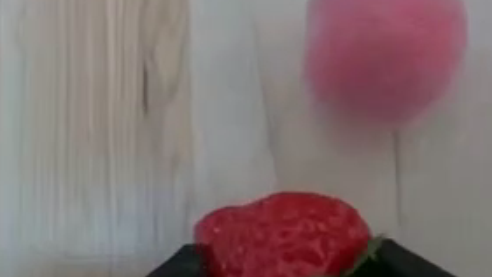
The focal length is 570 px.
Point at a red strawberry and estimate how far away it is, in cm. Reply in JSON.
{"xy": [281, 241], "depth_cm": 9.7}
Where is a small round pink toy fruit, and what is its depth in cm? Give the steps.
Pixel: (386, 25)
Edges: (306, 36), (464, 44)
Span in the image = √((464 − 306)² + (44 − 36)²) = 158 px
Real span ≈ 2.9 cm
Distance from the camera = focal length × real span ÷ span in the image = 570 × 2.9 ÷ 158 = 10.5 cm
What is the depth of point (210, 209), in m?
0.12
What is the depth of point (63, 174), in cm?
12.3
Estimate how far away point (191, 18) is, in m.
0.12
